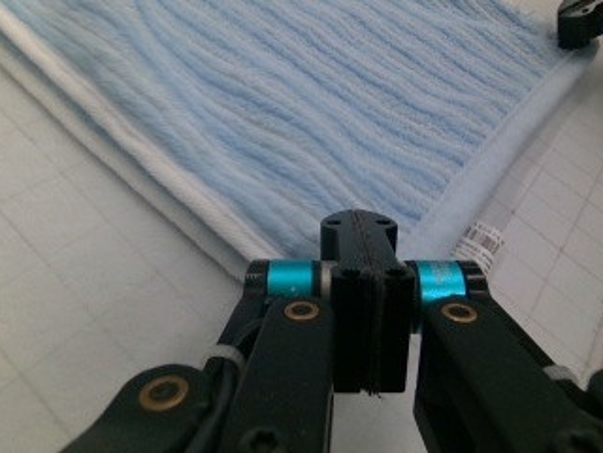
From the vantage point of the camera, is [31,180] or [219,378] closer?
[219,378]

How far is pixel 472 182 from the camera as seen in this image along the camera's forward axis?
6.77 inches

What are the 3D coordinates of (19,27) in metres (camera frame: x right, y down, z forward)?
(-0.111, -0.079, 0.164)

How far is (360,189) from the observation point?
0.514 ft

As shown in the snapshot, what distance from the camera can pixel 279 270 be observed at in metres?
0.086

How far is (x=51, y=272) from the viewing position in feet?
0.378

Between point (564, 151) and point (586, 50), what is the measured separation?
0.108 m

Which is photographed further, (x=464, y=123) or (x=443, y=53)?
(x=443, y=53)

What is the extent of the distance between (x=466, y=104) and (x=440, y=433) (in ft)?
0.576

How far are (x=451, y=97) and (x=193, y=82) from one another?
125 millimetres

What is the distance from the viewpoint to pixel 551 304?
0.148 metres

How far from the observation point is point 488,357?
59mm

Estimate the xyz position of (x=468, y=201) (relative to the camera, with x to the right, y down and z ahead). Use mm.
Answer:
(68, -10, 165)

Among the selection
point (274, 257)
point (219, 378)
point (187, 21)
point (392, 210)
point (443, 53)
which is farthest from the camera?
point (443, 53)

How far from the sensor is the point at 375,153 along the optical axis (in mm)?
169

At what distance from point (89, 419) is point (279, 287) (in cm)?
5.9

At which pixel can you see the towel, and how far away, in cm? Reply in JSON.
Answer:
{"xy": [293, 95], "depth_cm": 17.7}

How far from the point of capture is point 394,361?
0.081 metres
